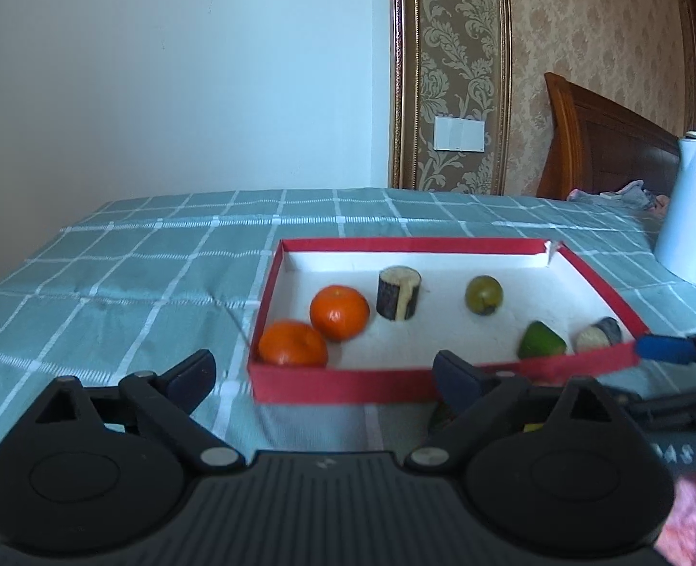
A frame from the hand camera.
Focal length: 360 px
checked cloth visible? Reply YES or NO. YES
